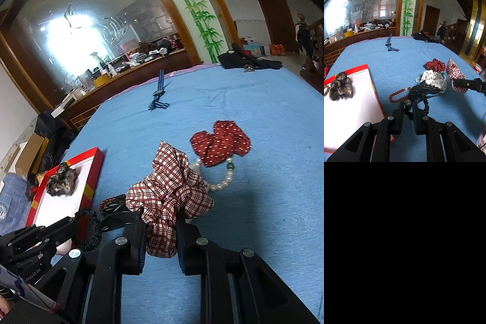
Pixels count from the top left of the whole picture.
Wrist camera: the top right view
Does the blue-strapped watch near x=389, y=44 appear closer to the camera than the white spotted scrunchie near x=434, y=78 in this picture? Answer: nope
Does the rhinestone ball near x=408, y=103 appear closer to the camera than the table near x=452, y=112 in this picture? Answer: yep
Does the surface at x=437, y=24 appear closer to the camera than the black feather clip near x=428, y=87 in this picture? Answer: nope
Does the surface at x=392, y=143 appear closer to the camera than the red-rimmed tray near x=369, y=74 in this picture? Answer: yep
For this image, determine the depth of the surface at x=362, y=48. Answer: roughly 44.7cm
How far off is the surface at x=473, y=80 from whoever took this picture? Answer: roughly 10.6cm
